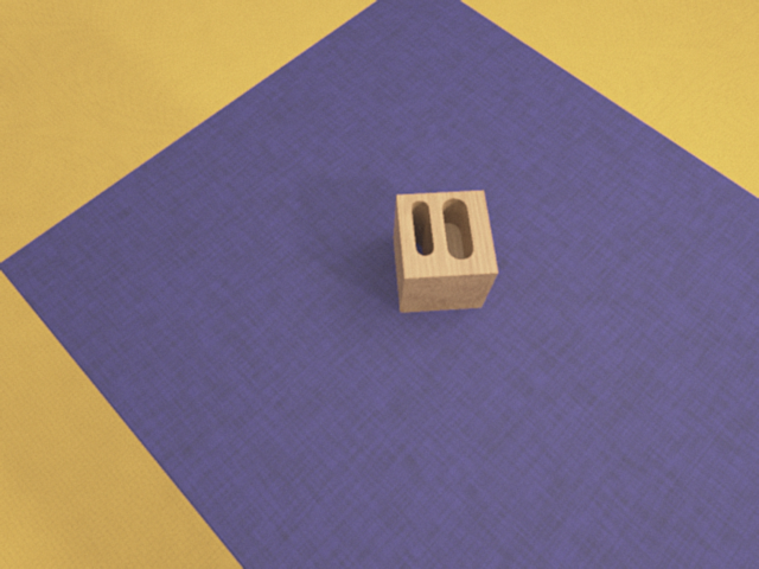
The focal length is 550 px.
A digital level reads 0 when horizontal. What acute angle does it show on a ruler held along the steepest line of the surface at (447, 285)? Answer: Approximately 90 degrees.
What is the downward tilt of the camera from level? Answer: Approximately 66 degrees.
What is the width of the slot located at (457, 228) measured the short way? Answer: Approximately 19 mm.
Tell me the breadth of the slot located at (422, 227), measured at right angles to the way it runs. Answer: Approximately 13 mm.
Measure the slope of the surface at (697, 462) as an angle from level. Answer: Approximately 0 degrees.
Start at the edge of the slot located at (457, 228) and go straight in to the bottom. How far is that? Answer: Approximately 36 mm.
